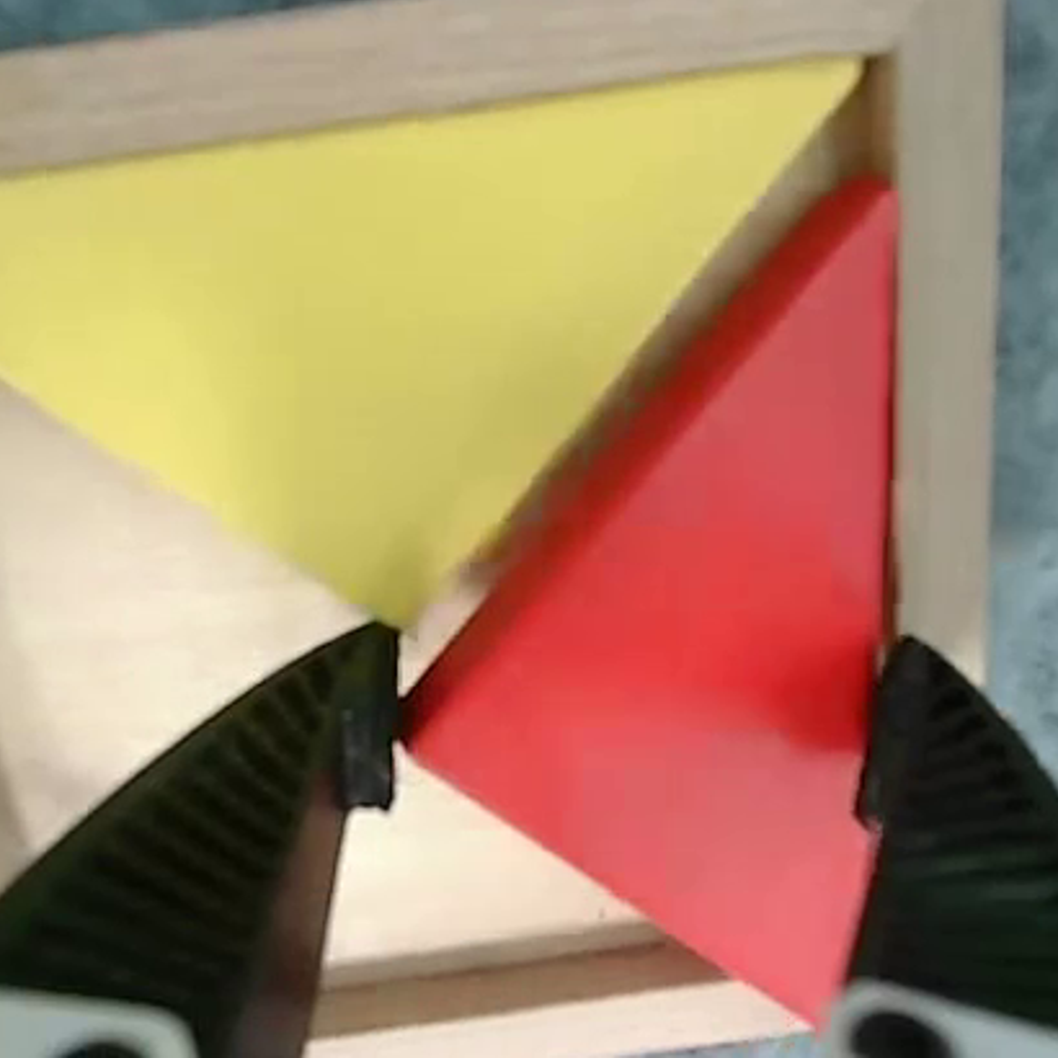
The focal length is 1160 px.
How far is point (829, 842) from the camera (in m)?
0.123
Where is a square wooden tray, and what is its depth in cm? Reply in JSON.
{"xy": [14, 618], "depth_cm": 12.5}
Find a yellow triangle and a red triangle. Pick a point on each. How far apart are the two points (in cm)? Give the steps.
Yellow triangle: pixel (347, 329), depth ≈ 10.7 cm
Red triangle: pixel (651, 698), depth ≈ 11.6 cm
Difference in the image plane ≈ 4.6 cm
Depth difference = 11.6 − 10.7 = 0.9 cm
Straight-line distance = √(difference in the image plane² + depth difference²) = √(4.6² + 0.9²) = 4.7 cm
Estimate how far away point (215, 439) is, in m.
0.110
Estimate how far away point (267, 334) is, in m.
0.107
